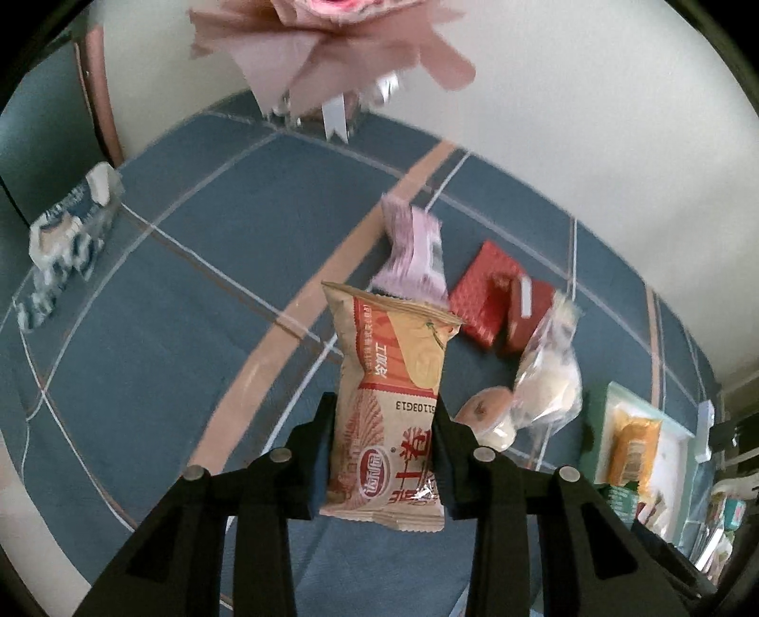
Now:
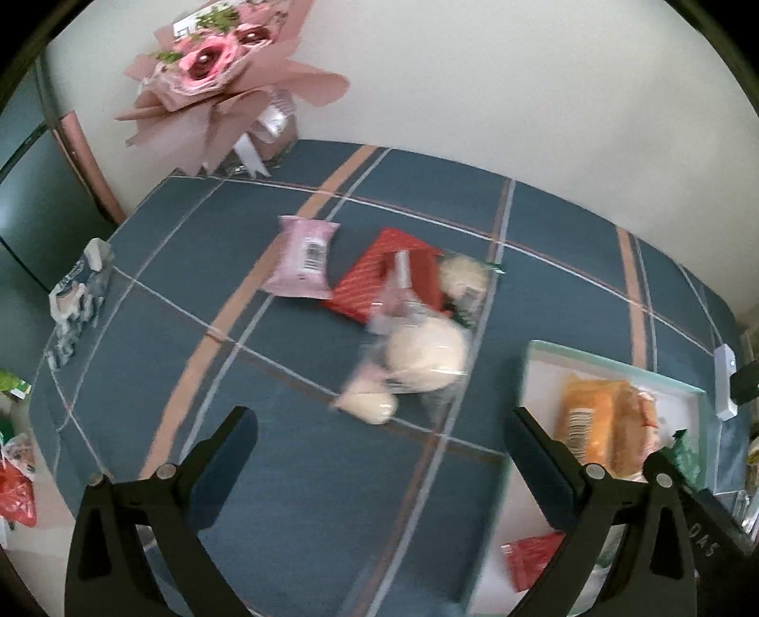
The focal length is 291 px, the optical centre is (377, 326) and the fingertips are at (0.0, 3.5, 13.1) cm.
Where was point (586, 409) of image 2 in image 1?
[640, 441]
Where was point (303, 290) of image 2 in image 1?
[423, 295]
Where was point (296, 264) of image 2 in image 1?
[423, 262]
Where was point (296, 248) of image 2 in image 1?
[421, 243]
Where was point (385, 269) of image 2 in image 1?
[492, 289]
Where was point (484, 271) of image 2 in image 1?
[573, 310]
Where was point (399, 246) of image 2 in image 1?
[503, 266]
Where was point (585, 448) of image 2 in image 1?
[640, 471]
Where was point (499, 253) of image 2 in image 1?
[573, 292]
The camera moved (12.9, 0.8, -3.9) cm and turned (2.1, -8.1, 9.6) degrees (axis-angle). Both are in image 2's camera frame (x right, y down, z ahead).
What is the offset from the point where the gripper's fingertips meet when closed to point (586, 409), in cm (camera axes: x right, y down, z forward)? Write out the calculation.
Match in image 1: (640, 441)
Lens distortion: too large to triangulate
Depth ≈ 17.1 cm
Right of the camera ≈ 15.7 cm
Down from the camera ≈ 6.3 cm
From the fingertips = (right, down, depth) - fingertips = (15.7, 6.3, 17.1) - (0.0, 3.5, 13.1) = (15.7, 2.8, 4.0) cm
Between the fingers? no
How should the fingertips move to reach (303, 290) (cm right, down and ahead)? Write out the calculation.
Match in image 1: (423, 295)
Lens distortion: small
Corrected for the turn = (423, 295) rotated by (-2.1, 8.1, -9.6) degrees = (461, 294)
Shift in x = 461 - 303 = 158 px
Pixels from centre = 461 - 377 = 84 px
Depth = (focal length * move right - pixels from centre * move ahead) / shift = (291 * 12.9 - 84 * (-3.9)) / 158 = (3753.9 - (-327.6)) / 158 = 4081.5 / 158 = 25.8 cm
Right of the camera ≈ -6.8 cm
Down from the camera ≈ -3.2 cm
From the fingertips = (right, down, depth) - fingertips = (-6.8, -3.2, 25.8) - (0.0, 3.5, 13.1) = (-6.8, -6.7, 12.7) cm
Between the fingers? no
